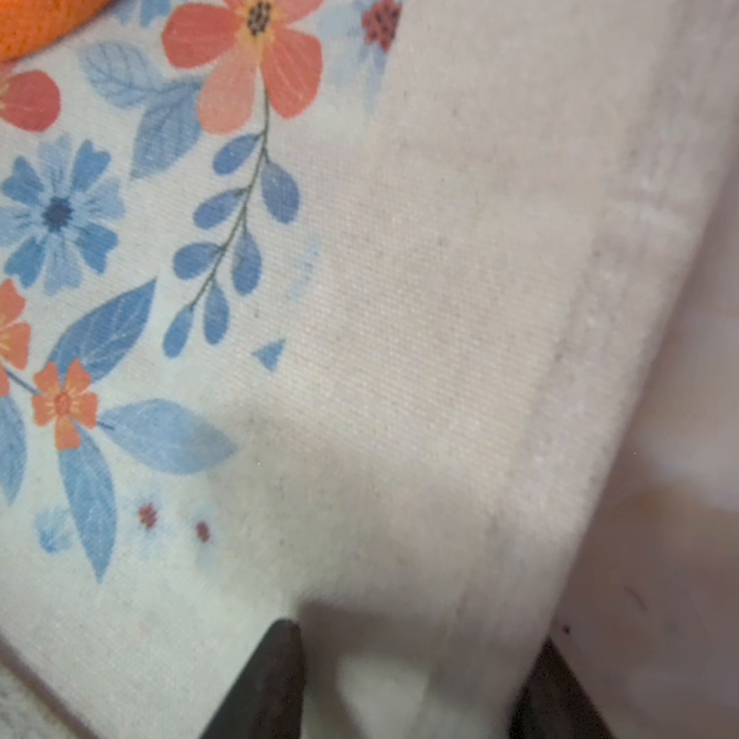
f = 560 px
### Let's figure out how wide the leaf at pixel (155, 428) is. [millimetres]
14 millimetres

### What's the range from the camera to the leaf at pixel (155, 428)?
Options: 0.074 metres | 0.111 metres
0.111 metres

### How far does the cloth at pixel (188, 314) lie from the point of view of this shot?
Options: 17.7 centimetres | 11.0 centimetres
11.0 centimetres

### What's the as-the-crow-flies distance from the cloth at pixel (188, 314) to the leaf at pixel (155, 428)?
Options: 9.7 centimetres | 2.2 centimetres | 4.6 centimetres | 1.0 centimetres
2.2 centimetres

